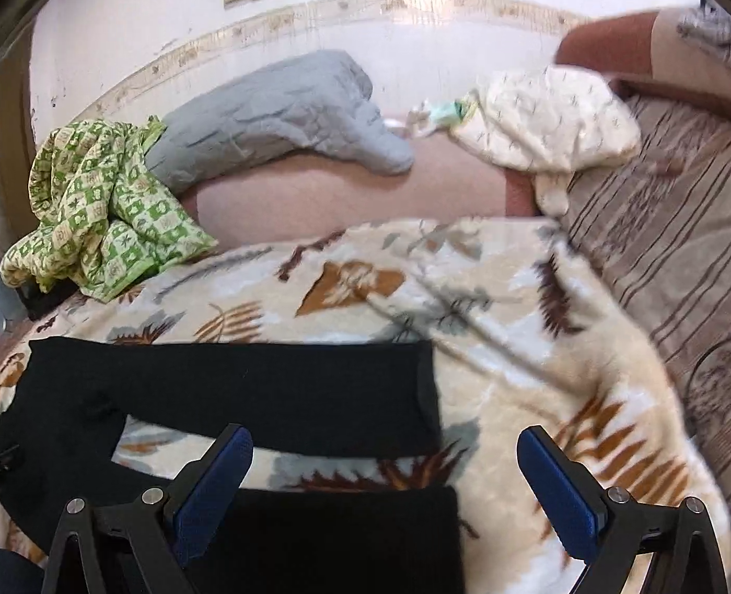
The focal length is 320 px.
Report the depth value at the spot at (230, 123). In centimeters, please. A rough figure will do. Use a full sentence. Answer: The spot at (230, 123) is at a depth of 51 centimeters.
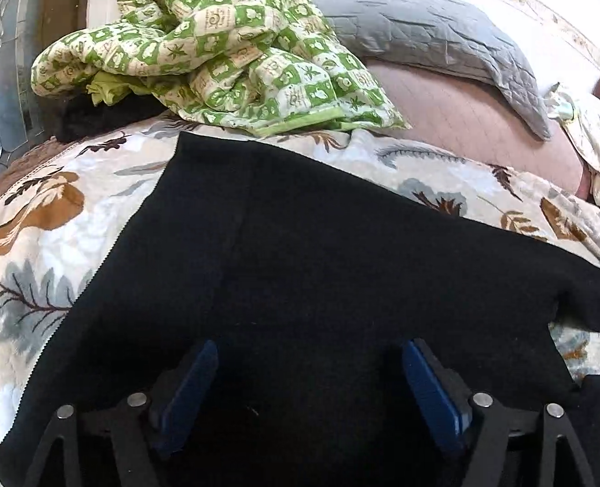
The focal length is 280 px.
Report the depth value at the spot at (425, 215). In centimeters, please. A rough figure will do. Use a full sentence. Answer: The spot at (425, 215) is at a depth of 18 centimeters.
